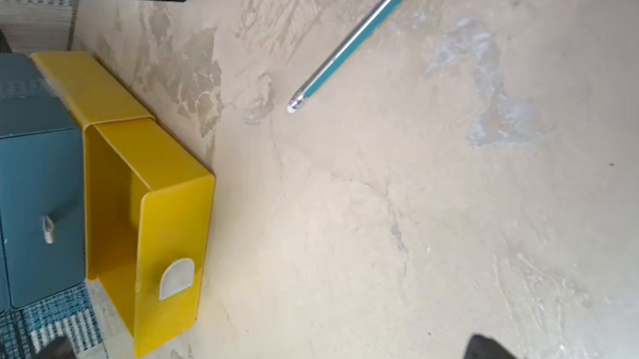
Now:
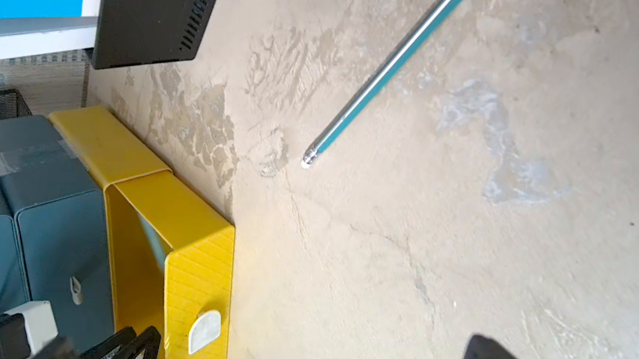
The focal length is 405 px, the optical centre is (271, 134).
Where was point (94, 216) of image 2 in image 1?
[71, 157]
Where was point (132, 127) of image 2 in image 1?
[117, 75]
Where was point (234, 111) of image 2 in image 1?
[222, 56]
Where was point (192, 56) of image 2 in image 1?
out of view
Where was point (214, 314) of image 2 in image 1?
[187, 262]
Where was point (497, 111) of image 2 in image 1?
[489, 51]
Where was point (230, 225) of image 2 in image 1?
[210, 173]
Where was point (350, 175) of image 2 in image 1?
[335, 120]
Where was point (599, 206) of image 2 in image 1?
[581, 147]
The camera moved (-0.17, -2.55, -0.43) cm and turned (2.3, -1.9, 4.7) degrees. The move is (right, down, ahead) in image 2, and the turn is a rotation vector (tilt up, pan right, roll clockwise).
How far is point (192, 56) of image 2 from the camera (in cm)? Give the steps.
Match in image 1: out of view, so can't triangulate
Depth ≈ 36.5 cm
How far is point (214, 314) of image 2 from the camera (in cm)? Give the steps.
Match in image 1: (187, 262)
Lens distortion: small, but non-square pixels can throw off triangulation
Depth ≈ 37.5 cm
